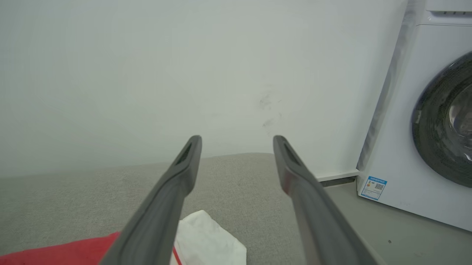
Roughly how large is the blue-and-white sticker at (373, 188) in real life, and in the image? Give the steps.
Physical span ~ 7.6 cm
Opposite edges: (365, 184), (381, 192)
Span in the image = sqrt((381 - 365)**2 + (192 - 184)**2) = 18 px
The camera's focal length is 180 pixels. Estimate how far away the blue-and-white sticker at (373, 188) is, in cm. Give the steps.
Depth = focal length * physical span / span in the image = 180 * 7.6 / 18 = 76.0 cm
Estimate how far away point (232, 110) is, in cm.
63.8
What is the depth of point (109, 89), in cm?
52.4
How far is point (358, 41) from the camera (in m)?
0.650
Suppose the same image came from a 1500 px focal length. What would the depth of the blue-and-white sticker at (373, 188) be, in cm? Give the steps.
Depth = focal length * physical span / span in the image = 1500 * 7.6 / 18 = 633.3 cm
